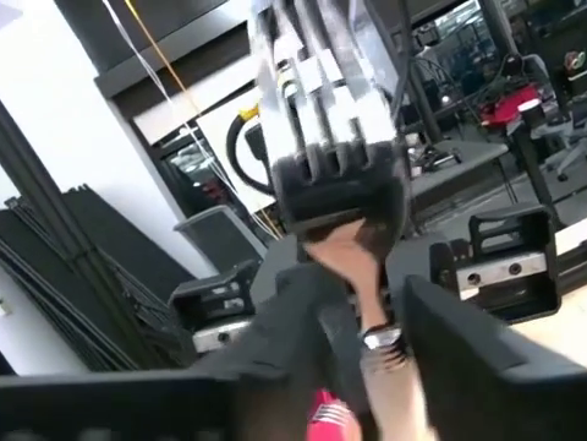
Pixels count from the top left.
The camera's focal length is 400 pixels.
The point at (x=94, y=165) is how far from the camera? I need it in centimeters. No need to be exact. Its depth is about 333 cm.
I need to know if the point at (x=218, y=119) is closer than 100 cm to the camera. no
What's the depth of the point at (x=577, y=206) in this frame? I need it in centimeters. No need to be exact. I'd estimate 254 cm.
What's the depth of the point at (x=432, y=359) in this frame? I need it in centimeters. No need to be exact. That's 8 cm.
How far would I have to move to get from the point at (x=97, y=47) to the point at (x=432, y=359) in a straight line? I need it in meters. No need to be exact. Close to 3.94 m.
